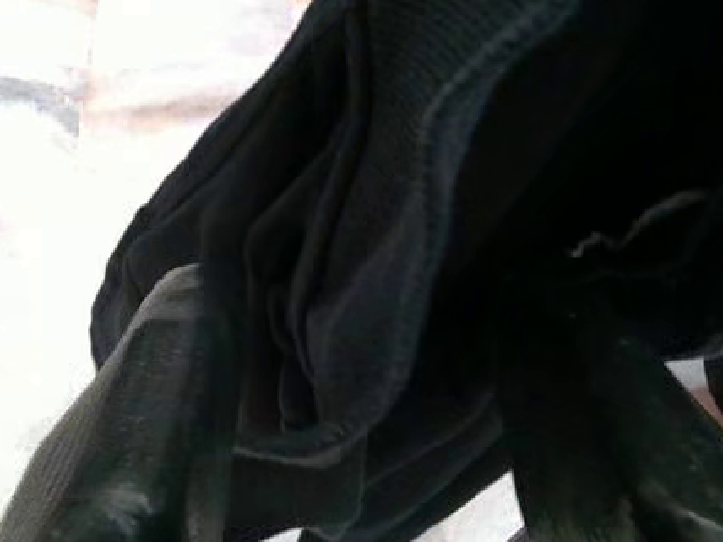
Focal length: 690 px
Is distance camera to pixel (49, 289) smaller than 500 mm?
no
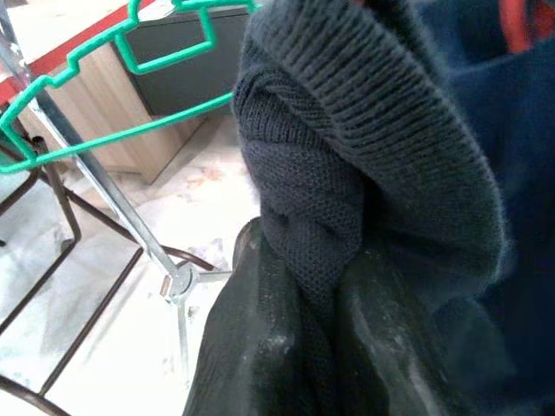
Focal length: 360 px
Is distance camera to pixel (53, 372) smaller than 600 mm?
no
